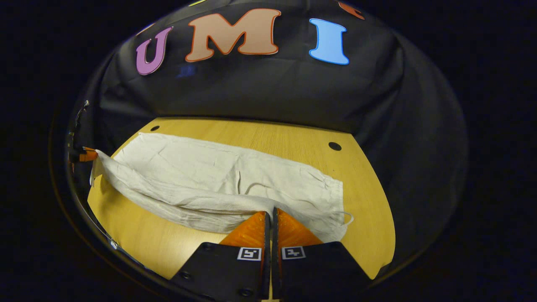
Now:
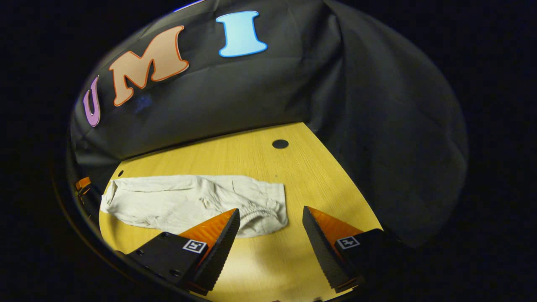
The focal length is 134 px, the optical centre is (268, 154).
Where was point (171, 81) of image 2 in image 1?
[256, 58]
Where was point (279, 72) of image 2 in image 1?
[351, 87]
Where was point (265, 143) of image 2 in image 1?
[322, 141]
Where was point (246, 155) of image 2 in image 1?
[307, 147]
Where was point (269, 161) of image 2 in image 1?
[327, 157]
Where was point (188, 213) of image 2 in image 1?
[252, 186]
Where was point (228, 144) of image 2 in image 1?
[289, 133]
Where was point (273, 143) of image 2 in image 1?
[329, 144]
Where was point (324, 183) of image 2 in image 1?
[366, 186]
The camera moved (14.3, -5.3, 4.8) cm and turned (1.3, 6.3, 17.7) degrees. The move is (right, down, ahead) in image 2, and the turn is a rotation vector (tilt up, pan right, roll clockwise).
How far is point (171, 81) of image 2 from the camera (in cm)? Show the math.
Match in image 1: (256, 58)
Lens distortion: too large to triangulate
Depth ≈ 29.4 cm
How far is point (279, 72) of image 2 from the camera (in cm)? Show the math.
Match in image 1: (351, 87)
Lens distortion: too large to triangulate
Depth ≈ 38.2 cm
